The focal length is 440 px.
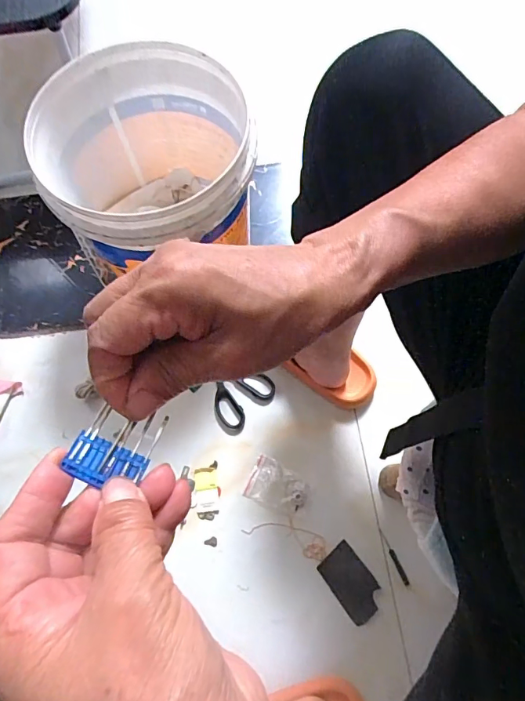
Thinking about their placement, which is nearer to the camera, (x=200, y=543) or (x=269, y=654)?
(x=269, y=654)

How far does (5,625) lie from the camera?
5.43 inches

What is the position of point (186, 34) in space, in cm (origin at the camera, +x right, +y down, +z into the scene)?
(-9.5, -39.7, 55.7)

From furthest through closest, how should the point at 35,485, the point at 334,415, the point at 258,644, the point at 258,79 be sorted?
the point at 334,415 > the point at 258,644 > the point at 258,79 > the point at 35,485

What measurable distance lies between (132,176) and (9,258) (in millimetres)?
259

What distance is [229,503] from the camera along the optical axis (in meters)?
0.619

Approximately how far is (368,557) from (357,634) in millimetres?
90

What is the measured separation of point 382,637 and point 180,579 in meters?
0.265

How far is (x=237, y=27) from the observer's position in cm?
46.6

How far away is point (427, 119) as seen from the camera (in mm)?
344

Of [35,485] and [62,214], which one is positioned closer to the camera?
[35,485]

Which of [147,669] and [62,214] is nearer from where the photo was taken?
[147,669]

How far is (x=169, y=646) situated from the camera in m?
0.132

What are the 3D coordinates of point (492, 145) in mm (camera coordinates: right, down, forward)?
(133, -118, 256)

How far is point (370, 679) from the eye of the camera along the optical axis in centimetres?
52.9

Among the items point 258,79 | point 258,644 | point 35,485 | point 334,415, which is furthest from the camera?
point 334,415

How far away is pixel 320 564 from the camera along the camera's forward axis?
59.0cm

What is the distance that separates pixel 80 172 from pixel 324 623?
70.8 centimetres

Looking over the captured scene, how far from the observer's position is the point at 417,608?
1.842 ft

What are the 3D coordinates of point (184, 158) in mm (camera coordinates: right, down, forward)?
(-129, -316, 731)

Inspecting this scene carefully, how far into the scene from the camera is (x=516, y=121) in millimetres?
265

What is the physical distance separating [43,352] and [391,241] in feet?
2.126

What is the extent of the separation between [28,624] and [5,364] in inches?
25.94
